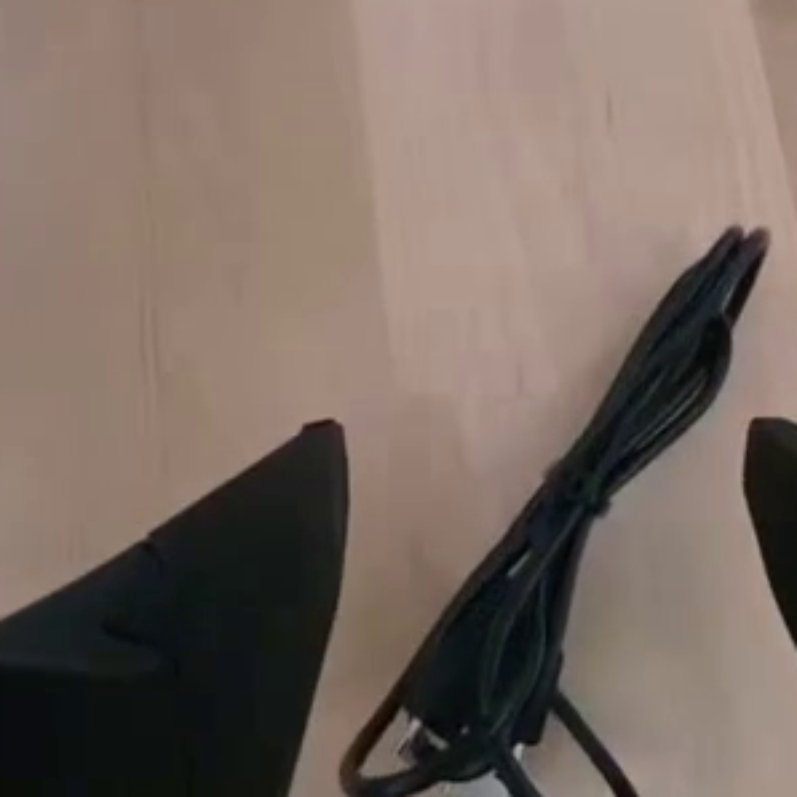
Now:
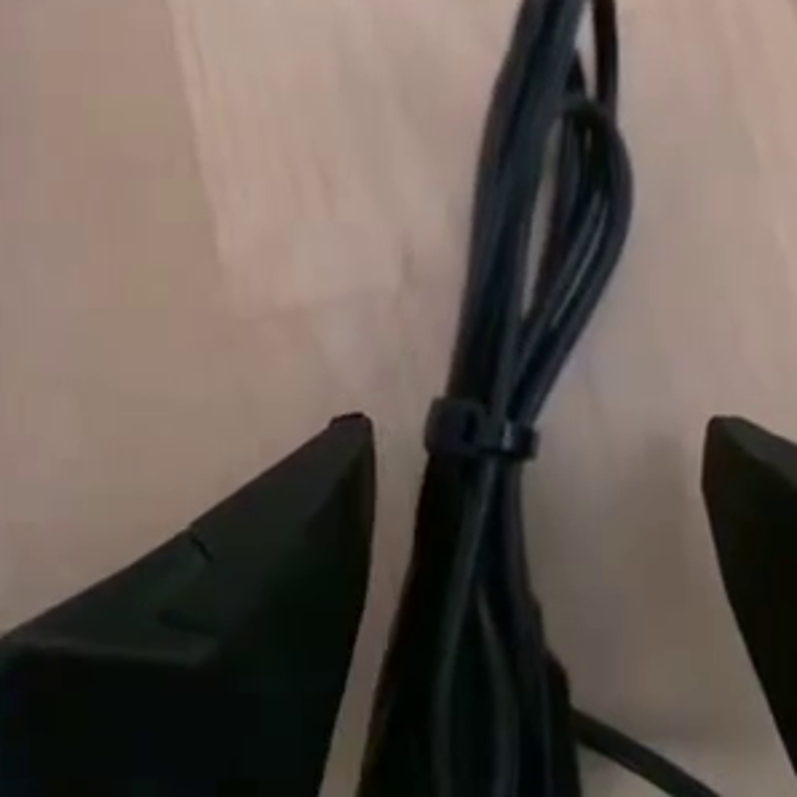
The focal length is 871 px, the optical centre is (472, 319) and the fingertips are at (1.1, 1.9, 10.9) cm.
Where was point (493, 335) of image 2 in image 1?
[609, 433]
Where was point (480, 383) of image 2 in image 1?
[591, 459]
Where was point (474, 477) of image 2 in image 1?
[565, 512]
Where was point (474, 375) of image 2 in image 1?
[590, 454]
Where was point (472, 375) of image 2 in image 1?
[589, 453]
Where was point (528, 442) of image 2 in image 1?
[602, 507]
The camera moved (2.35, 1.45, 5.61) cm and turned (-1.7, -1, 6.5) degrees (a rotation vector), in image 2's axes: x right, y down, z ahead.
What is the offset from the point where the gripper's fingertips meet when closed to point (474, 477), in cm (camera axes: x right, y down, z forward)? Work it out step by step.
Same point in image 1: (565, 512)
Lens distortion: small
Corrected for the turn = (565, 512) rotated by (1.7, 1, -6.5) degrees = (600, 473)
Disparity in x = 600 - 474 = 126 px
Pixels from centre = 600 - 472 = 128 px
Depth = (focal length * move right - pixels from centre * move ahead) / disparity = (871 * 2.35 - 128 * 5.61) / 126 = (2046.85 - 718.08) / 126 = 1328.77 / 126 = 10.5 cm
Right of the camera = (x - centre x) * depth / focal length = (474 - 472) * 10.5 / 871 = 0.0 cm
Down from the camera = (y - centre y) * depth / focal length = (477 - 319) * 10.5 / 871 = 1.9 cm
Offset = (right, down, depth) - fingertips = (0.0, 1.9, 10.5) - (1.1, 1.9, 10.9) = (-1.1, 0.0, -0.4) cm
Between the fingers? yes
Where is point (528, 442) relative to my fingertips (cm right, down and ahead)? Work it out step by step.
Same point in image 1: (602, 507)
Lens distortion: small
Corrected for the turn = (602, 507) rotated by (1.7, 1, -6.5) degrees = (636, 464)
Disparity in x = 636 - 528 = 108 px
Pixels from centre = 636 - 472 = 164 px
Depth = (focal length * move right - pixels from centre * move ahead) / disparity = (871 * 2.35 - 164 * 5.61) / 108 = (2046.85 - 920.04) / 108 = 1126.81 / 108 = 10.4 cm
Right of the camera = (x - centre x) * depth / focal length = (528 - 472) * 10.4 / 871 = 0.7 cm
Down from the camera = (y - centre y) * depth / focal length = (442 - 319) * 10.4 / 871 = 1.5 cm
Offset = (right, down, depth) - fingertips = (0.7, 1.5, 10.4) - (1.1, 1.9, 10.9) = (-0.4, -0.4, -0.5) cm
Between the fingers? yes
